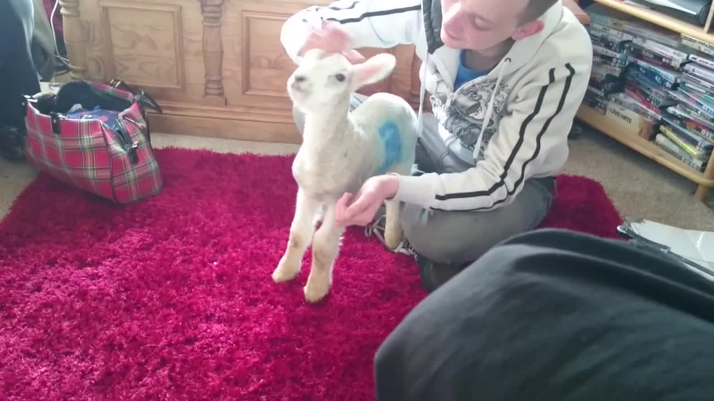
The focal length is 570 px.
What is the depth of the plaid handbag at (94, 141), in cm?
137.6
